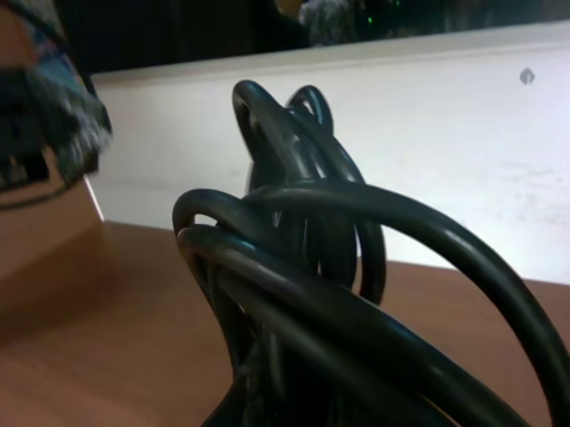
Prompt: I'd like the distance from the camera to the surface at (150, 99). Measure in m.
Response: Approx. 0.84m

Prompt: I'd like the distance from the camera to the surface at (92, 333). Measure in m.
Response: Approx. 0.70m

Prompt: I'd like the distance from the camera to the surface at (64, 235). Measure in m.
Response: Approx. 1.05m

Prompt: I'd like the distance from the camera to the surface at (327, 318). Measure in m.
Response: Approx. 0.06m

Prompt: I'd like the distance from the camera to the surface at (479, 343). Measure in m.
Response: Approx. 0.53m

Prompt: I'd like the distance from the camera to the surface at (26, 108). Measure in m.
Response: Approx. 0.22m

